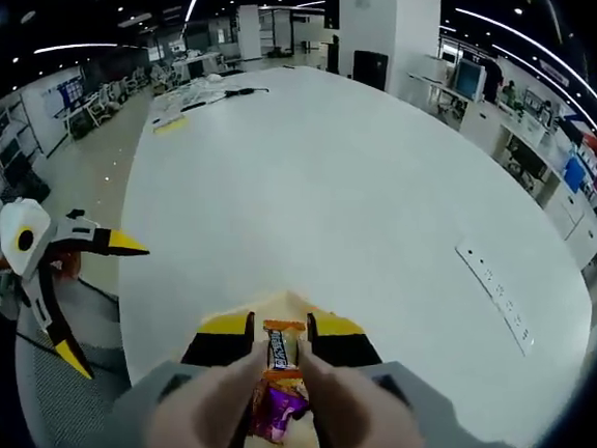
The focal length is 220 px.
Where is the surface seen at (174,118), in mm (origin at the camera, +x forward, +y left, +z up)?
(687, 481, 414)

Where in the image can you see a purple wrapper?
(271, 408)

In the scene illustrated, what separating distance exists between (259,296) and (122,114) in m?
5.699

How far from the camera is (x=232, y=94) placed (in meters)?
0.850

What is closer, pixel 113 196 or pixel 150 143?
pixel 150 143

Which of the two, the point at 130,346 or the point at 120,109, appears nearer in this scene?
the point at 130,346

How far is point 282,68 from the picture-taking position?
4.343 ft

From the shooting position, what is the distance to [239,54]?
4.519 meters

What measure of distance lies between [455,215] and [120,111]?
20.979 ft

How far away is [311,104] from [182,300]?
77.8 cm

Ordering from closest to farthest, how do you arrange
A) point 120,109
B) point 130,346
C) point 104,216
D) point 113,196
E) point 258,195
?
point 130,346, point 258,195, point 104,216, point 113,196, point 120,109

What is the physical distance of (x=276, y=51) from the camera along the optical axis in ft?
15.987

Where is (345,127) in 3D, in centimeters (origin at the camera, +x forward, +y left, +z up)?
(61.5, -14.9, 29.6)

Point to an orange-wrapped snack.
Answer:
(281, 348)

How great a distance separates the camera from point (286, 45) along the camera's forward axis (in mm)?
4757

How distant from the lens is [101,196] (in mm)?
1642

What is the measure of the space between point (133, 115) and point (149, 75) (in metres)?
2.415

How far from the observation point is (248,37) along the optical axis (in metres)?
4.201

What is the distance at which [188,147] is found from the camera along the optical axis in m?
0.541

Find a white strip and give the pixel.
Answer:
(499, 294)
